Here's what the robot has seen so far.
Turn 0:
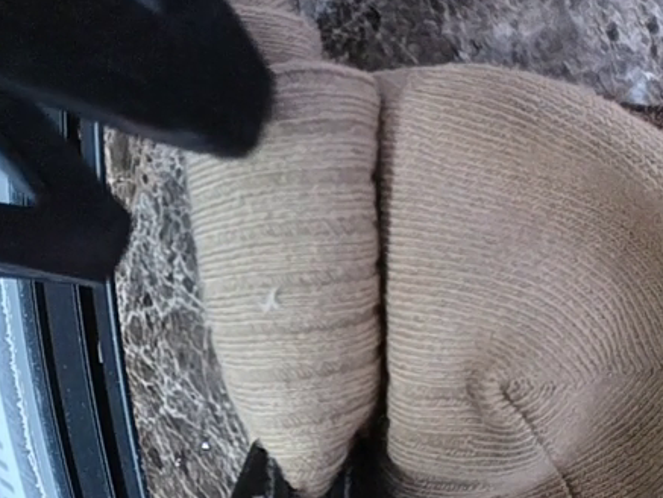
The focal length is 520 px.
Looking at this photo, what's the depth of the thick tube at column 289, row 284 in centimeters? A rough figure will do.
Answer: ~7 cm
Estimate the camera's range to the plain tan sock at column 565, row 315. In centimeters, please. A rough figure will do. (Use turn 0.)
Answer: ~6 cm
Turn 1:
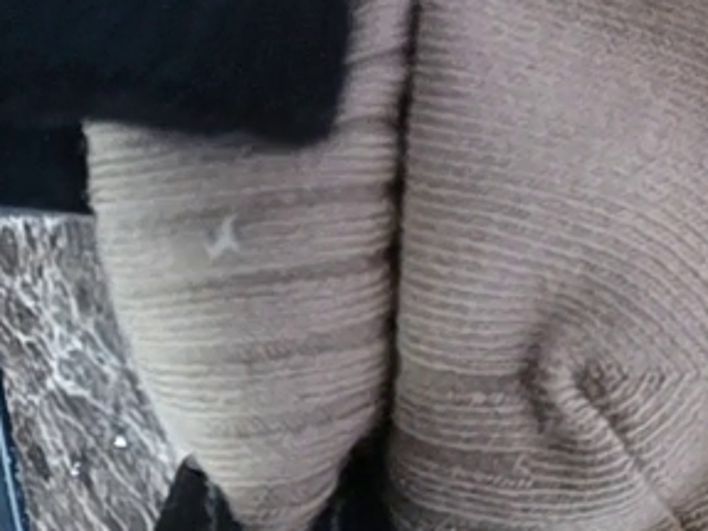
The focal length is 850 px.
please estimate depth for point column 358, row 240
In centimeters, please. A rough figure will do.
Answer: ~7 cm
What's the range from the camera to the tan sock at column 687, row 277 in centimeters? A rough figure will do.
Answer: ~6 cm
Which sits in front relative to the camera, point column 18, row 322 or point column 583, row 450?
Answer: point column 583, row 450
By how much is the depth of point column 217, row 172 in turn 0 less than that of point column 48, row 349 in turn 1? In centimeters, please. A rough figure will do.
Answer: 5 cm
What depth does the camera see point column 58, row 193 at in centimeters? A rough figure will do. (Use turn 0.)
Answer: ~7 cm
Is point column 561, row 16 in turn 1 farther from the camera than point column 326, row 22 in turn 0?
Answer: no
